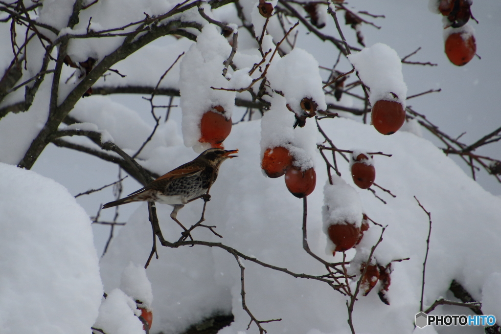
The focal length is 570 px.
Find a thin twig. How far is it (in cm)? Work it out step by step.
Location: (426, 253)
Endpoints: (417, 197), (421, 311)
Size in pixels = √((421 - 417)² + (311 - 197)²) = 114 px
Real size ≈ 18.9 cm
Distance = focal length × real size / size in pixels = 570 × 18.9 / 114 = 94.5 cm
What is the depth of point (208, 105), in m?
0.763
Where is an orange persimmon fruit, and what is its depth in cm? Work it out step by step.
Location: (214, 127)
Endpoints: (211, 146), (218, 105)
Size in pixels = √((218 - 211)² + (146 - 105)²) = 42 px
Real size ≈ 5.5 cm
Distance = focal length × real size / size in pixels = 570 × 5.5 / 42 = 74.6 cm
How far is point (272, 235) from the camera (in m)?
1.034
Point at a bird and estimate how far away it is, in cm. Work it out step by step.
Location: (182, 183)
Endpoints: (102, 208), (237, 155)
Size in pixels = √((237 - 102)² + (208 - 155)²) = 145 px
Real size ≈ 25.7 cm
Distance = focal length × real size / size in pixels = 570 × 25.7 / 145 = 101.0 cm
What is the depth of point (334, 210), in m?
0.853
